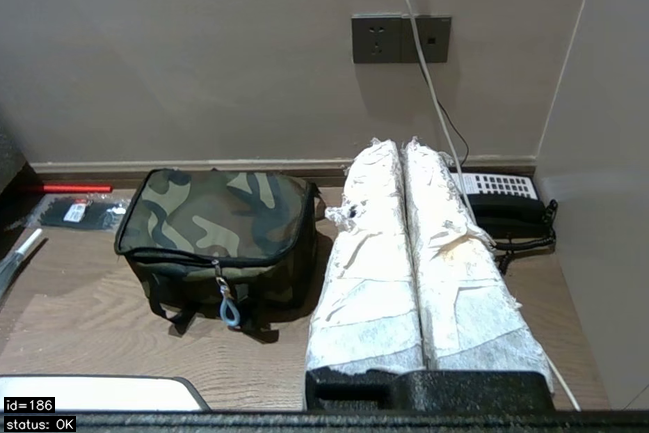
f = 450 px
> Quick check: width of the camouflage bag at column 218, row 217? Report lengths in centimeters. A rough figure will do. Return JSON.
{"estimate_cm": 24}
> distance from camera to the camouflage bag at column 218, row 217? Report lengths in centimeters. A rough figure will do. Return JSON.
{"estimate_cm": 78}
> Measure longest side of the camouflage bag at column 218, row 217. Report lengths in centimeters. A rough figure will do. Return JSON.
{"estimate_cm": 35}
